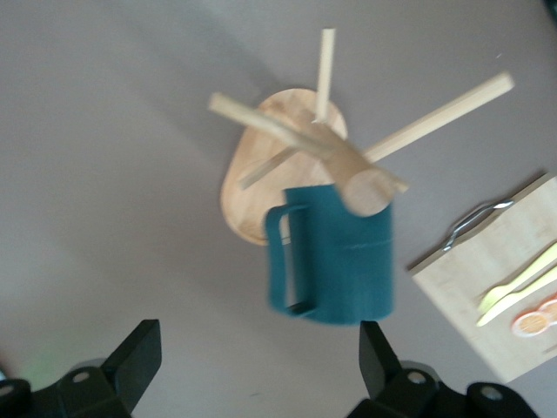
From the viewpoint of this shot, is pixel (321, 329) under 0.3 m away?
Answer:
No.
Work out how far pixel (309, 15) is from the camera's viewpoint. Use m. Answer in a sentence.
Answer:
As far as I can tell, pixel (309, 15) is 0.386 m from the camera.
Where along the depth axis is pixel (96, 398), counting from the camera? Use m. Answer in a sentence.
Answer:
The distance between the lens and pixel (96, 398) is 0.092 m.
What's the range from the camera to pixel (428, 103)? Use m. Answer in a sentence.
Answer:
The scene depth at pixel (428, 103) is 0.433 m.
